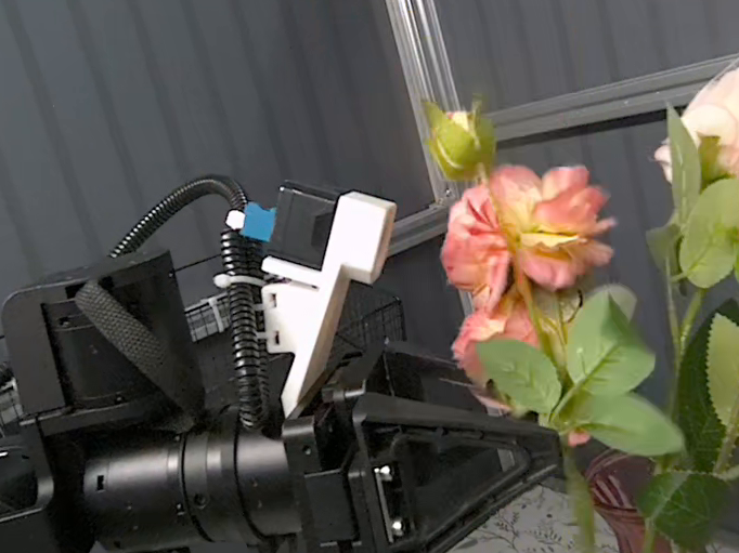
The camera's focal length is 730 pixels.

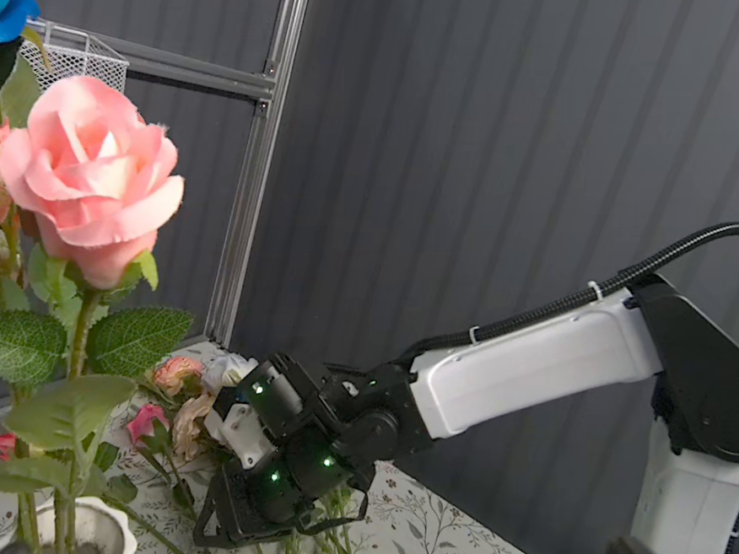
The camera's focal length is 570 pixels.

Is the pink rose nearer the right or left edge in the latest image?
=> left
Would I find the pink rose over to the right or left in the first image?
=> right
